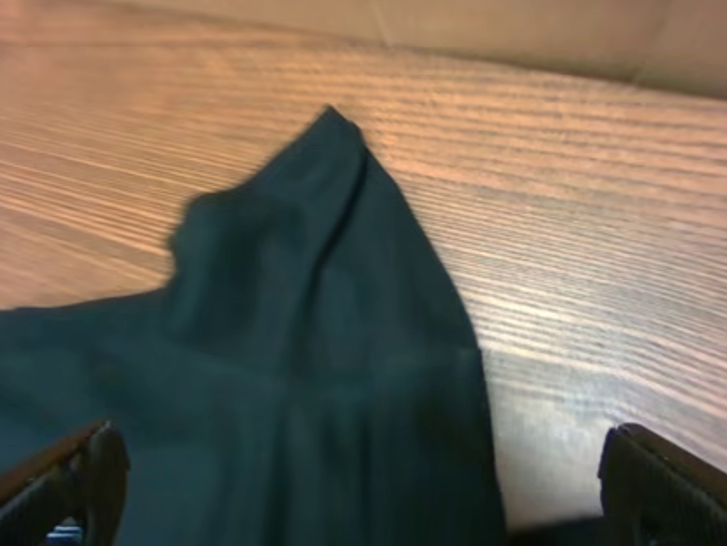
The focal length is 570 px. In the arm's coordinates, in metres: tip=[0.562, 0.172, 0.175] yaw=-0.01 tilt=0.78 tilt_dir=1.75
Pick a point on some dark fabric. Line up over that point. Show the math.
Dark fabric: pixel (284, 372)
Going straight down, the gripper lands at: (434, 445)
Error right in the picture ≈ -0.075 m
Error up in the picture ≈ 0.034 m
Picture right, in the arm's axes = (cos(yaw), sin(yaw)) = (cos(-0.01), sin(-0.01)) = (1.000, -0.010)
Picture up, in the arm's axes = (-sin(yaw), cos(yaw)) = (0.010, 1.000)
Move = error right · picture right + error up · picture up = -0.075 · (1.000, -0.010) + 0.034 · (0.010, 1.000) = (-0.075, 0.035) m
New position = tip + move = (0.562, 0.172) + (-0.075, 0.035) = (0.487, 0.207) m
Length of the move = √((-0.075)² + 0.035²) = 0.083 m
Lined up before the move (within 0.02 m)? 0.083 ≥ 0.02, so no
